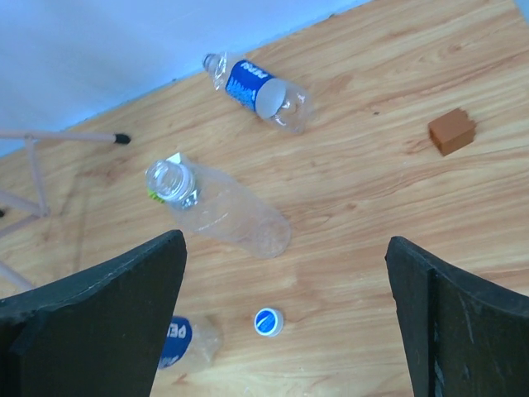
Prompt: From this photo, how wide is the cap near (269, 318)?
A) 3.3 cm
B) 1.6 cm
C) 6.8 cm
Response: A) 3.3 cm

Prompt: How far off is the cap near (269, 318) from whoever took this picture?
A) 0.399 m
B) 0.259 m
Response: A) 0.399 m

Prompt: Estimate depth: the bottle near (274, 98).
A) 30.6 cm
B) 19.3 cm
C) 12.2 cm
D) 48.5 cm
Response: D) 48.5 cm

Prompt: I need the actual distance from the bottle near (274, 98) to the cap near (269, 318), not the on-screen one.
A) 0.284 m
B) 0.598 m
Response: A) 0.284 m

